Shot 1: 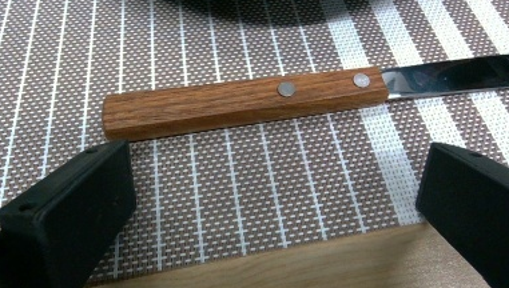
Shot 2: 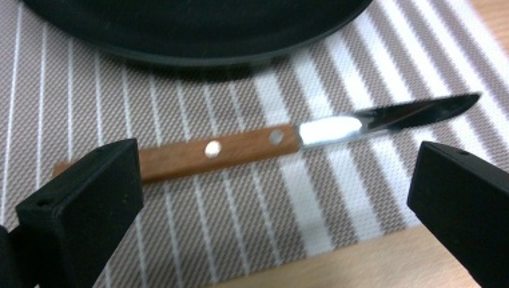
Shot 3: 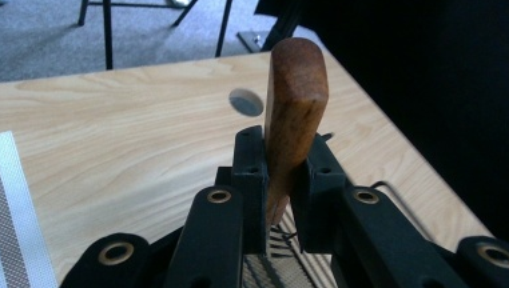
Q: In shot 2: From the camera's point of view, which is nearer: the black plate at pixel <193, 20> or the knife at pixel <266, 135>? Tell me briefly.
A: The nearer one is the knife.
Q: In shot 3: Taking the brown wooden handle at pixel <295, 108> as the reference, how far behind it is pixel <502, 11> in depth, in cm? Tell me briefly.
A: The gap is 86.8 centimeters.
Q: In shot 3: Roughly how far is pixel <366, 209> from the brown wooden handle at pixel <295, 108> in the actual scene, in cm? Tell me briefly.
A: Around 2.9 centimeters.
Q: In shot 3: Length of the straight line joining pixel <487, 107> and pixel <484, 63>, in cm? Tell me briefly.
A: It's about 15.2 centimeters.
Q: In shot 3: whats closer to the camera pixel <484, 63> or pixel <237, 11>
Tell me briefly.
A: Pixel <484, 63> is the nearer one.
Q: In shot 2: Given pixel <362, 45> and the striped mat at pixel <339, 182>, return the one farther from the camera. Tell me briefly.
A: I'd go with pixel <362, 45>.
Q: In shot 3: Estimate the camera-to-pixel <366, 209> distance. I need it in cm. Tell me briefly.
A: About 6.8 centimeters from the camera.
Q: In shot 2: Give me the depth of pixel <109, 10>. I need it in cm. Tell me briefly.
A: I'd estimate 14.8 centimeters.
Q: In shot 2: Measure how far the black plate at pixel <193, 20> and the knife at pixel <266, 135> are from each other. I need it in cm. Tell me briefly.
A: Around 8.1 centimeters.
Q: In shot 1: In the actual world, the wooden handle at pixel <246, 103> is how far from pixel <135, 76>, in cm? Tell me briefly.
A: About 4.9 centimeters apart.
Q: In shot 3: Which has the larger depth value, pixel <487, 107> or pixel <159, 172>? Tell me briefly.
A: Pixel <487, 107> is the more distant one.
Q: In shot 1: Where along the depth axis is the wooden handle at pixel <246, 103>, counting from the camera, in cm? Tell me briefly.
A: Roughly 9.7 centimeters.
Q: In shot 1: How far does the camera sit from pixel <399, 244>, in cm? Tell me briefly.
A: Close to 9.2 centimeters.
